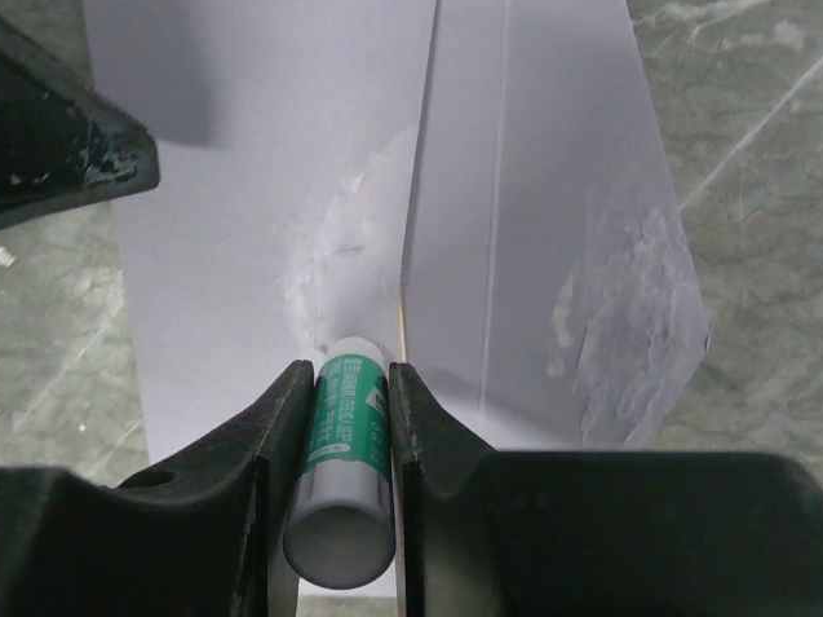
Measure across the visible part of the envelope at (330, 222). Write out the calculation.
True size ≈ 16.4 cm
Endpoints: (118, 227), (678, 214)
Size in pixels = √((678 - 118)² + (227 - 214)²) = 560 px
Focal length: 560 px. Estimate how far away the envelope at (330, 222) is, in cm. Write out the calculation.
Distance = focal length · true size / size in pixels = 560 · 16.4 / 560 = 16.4 cm
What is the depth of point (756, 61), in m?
0.15
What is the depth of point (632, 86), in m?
0.15
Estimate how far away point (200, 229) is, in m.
0.16
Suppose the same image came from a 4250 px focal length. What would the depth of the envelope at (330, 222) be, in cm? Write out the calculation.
Distance = focal length · true size / size in pixels = 4250 · 16.4 / 560 = 124.5 cm
